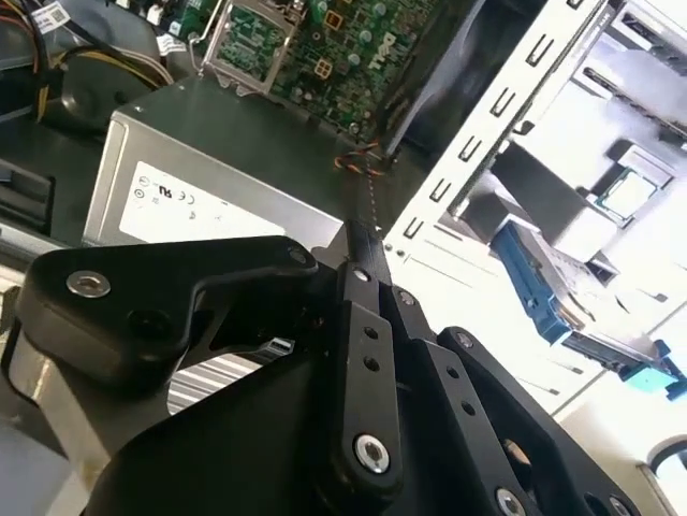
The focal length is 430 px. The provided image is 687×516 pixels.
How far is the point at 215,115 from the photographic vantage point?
247 millimetres

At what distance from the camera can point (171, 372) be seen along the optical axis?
0.231 feet

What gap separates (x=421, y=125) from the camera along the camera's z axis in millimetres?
197

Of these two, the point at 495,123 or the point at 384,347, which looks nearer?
the point at 384,347

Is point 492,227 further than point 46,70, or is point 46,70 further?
point 492,227

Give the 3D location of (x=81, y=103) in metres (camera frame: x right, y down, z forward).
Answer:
(-0.210, -0.123, 0.337)

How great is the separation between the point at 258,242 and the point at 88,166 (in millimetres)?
297

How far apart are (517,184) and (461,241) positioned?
0.09 meters

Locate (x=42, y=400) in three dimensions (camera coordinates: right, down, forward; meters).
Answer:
(-0.050, 0.024, 0.070)

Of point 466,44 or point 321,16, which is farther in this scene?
point 321,16

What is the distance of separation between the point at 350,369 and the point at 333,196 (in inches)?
6.82

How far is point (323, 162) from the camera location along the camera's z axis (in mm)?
277

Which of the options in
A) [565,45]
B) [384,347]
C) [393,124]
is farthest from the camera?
[393,124]

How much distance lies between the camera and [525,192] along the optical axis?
0.979ft

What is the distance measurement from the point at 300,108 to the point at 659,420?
85.56 inches

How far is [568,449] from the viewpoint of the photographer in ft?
0.28

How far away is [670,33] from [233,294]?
37.2 cm

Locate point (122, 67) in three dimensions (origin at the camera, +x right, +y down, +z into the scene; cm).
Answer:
(-16.5, -14.2, 31.5)

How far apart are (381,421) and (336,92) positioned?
0.965 ft

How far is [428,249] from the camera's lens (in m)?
0.41

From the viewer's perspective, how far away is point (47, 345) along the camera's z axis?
0.07 m

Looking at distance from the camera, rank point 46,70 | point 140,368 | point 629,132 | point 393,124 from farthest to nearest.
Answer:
point 629,132, point 46,70, point 393,124, point 140,368

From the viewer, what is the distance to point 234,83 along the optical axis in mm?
293
